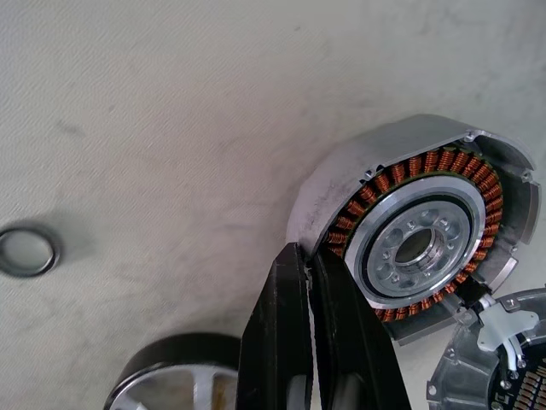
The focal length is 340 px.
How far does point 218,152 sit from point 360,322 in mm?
74

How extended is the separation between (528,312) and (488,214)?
35 mm

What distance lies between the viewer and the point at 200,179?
0.119 metres

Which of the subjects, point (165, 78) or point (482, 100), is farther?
point (482, 100)

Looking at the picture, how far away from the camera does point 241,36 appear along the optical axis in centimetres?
10.6

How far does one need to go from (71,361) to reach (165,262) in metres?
0.054

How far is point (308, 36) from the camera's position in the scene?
11.3 cm

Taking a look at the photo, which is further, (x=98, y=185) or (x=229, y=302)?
(x=229, y=302)

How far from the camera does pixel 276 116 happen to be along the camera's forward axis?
0.118 m

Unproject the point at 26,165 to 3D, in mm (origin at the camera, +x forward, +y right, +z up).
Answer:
(100, -74, 12)

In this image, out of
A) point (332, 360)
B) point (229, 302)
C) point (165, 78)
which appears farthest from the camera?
point (229, 302)

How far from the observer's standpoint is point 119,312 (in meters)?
0.127

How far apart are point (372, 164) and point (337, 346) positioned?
5.7 centimetres

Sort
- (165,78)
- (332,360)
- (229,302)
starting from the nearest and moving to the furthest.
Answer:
(332,360) < (165,78) < (229,302)

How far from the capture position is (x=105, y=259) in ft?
0.387

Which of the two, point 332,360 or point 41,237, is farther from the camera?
point 41,237

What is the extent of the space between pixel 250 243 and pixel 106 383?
0.081 metres

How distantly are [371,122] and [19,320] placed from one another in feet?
0.480

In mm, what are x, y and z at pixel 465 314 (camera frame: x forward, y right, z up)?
(119, 69, -39)

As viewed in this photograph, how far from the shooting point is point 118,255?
0.391 feet

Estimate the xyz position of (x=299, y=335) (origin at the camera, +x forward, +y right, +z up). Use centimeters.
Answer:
(6.6, 0.5, -2.5)

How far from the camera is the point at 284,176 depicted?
4.96 inches

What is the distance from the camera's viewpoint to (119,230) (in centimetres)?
11.6
